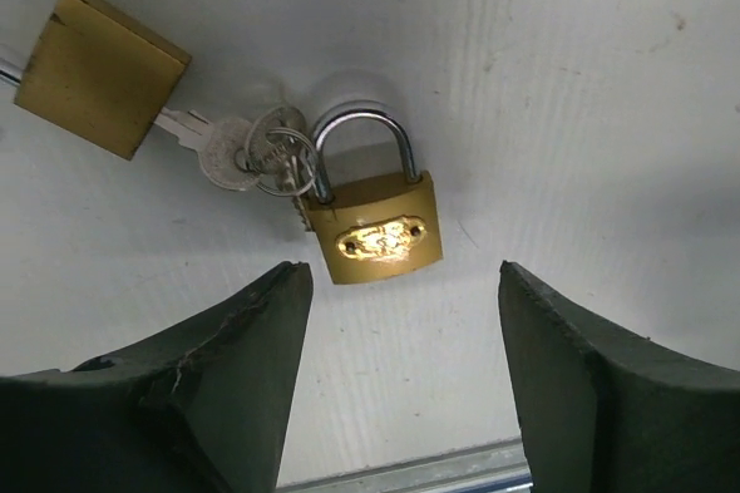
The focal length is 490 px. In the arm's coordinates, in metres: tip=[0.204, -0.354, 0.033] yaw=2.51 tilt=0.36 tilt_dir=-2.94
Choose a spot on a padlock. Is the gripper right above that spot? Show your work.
Padlock: at (374, 225)
Spot straight below the gripper: (399, 263)
Offset right in the image ≈ -0.008 m
Offset up in the image ≈ 0.015 m
Image right, in the arm's axes = (cos(yaw), sin(yaw)) = (cos(2.51), sin(2.51)) = (-0.807, 0.590)
Image up, in the arm's axes = (-sin(yaw), cos(yaw)) = (-0.590, -0.807)
Move = offset right · image right + offset up · image up = -0.008 · (-0.807, 0.590) + 0.015 · (-0.590, -0.807) = (-0.002, -0.017) m
Target = tip + move = (0.204, -0.354) + (-0.002, -0.017) = (0.202, -0.371) m
Length of the move = √((-0.002)² + (-0.017)²) = 0.017 m
Lined up (within 0.02 m)? 0.017 < 0.02, so yes
